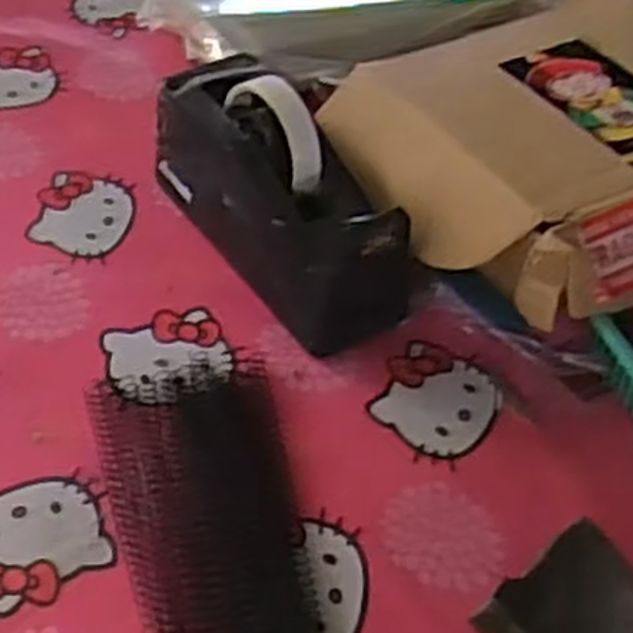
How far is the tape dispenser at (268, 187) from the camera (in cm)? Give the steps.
Edge pixels: (175, 75), (391, 328)
Actual size ≈ 22.1 cm
Size in pixels = √((391 − 175)² + (328 − 75)²) = 333 px
Focal length ≈ 1080 px
Depth = focal length × actual size / size in pixels = 1080 × 22.1 / 333 = 71.7 cm
